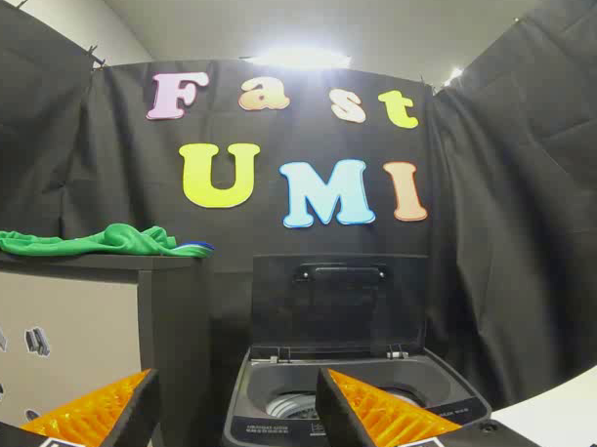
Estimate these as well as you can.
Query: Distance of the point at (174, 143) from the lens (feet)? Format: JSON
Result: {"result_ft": 4.0}
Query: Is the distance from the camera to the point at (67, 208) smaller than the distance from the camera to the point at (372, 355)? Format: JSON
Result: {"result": false}
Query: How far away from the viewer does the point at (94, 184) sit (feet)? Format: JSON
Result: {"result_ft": 3.4}
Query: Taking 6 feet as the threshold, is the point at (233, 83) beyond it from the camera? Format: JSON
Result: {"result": false}
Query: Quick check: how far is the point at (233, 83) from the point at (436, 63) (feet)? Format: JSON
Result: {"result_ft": 7.6}
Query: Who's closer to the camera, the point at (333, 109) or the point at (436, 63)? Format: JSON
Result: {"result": "point at (333, 109)"}
